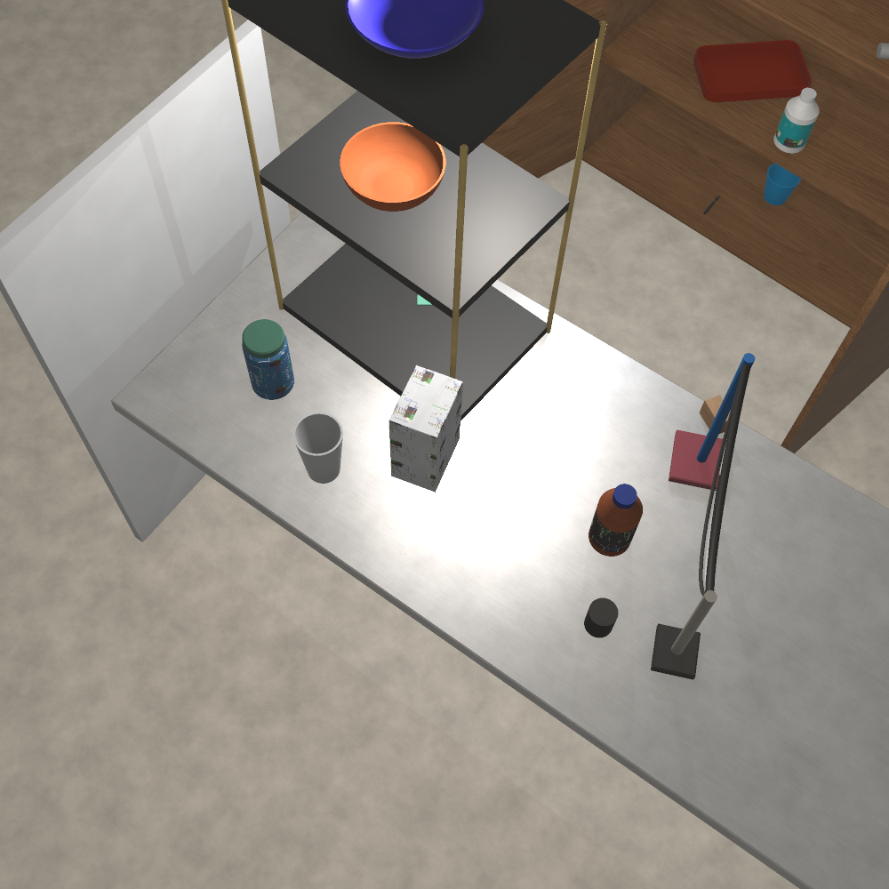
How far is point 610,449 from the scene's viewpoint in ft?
5.37

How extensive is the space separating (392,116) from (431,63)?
355 mm

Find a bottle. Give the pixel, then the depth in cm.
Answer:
[615, 520], 147.1 cm

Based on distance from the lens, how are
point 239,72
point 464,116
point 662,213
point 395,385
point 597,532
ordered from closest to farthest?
1. point 464,116
2. point 239,72
3. point 597,532
4. point 395,385
5. point 662,213

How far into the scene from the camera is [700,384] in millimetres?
2482

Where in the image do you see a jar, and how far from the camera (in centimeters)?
(268, 359), 156.9 centimeters

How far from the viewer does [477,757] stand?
82.24 inches

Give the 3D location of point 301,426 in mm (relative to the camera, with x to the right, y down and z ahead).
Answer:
(-194, -25, 1539)

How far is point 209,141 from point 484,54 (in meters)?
0.68

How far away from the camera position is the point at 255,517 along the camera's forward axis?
230.9 cm

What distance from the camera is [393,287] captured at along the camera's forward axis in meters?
1.75

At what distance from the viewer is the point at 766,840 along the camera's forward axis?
1.39 metres

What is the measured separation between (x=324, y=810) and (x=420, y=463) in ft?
2.71

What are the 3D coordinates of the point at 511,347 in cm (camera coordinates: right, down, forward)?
(10.1, -14.6, 169.7)

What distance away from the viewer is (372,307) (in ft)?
5.67

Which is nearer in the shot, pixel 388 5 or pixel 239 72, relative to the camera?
pixel 388 5

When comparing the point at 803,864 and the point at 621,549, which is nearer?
the point at 803,864

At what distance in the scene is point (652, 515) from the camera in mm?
1589

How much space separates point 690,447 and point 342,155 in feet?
2.09
